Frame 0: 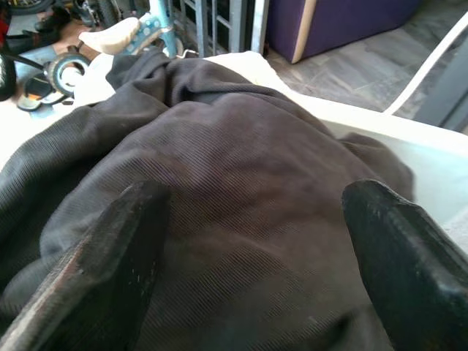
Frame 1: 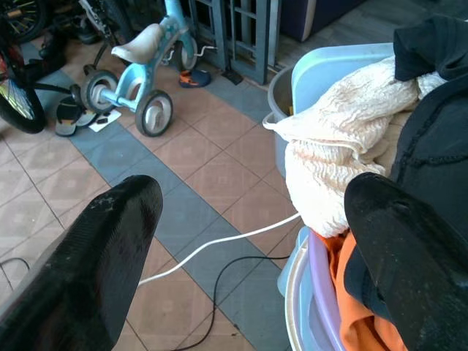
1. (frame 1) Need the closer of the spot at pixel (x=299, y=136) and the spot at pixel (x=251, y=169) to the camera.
spot at pixel (x=299, y=136)
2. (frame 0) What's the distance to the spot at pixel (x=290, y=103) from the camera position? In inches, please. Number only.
7.2
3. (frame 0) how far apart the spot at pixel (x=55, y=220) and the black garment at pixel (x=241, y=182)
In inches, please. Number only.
2.7
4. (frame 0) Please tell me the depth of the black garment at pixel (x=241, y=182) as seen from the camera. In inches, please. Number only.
4.8
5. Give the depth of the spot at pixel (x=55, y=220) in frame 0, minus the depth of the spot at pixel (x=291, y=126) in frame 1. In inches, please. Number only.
-6.7
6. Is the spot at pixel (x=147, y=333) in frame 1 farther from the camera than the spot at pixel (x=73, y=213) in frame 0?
yes
